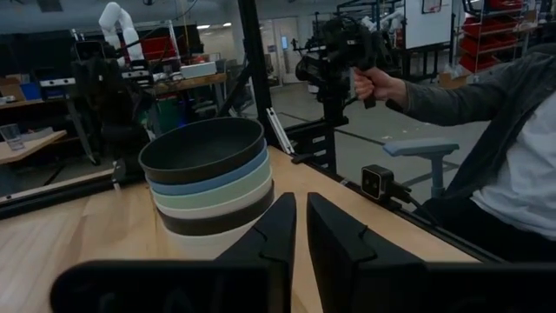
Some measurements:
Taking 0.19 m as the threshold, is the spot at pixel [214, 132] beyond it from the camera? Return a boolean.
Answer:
true
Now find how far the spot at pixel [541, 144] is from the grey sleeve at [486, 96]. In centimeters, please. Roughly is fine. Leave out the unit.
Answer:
17
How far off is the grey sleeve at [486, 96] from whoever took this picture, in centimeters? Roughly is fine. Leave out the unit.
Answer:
75
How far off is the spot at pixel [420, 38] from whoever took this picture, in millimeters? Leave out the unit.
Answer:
4498
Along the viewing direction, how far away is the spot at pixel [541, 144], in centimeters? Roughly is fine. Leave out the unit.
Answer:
70
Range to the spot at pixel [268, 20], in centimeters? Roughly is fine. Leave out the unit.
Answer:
481
